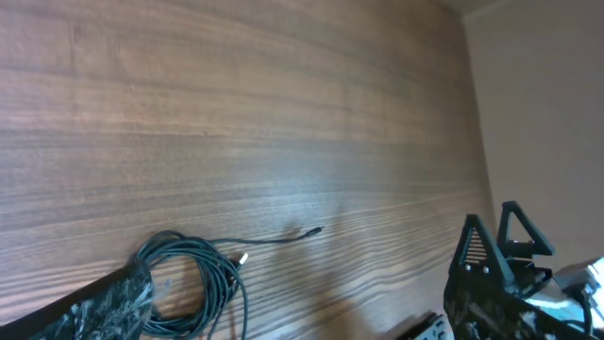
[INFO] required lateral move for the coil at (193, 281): left
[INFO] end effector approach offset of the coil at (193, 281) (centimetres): 16.9
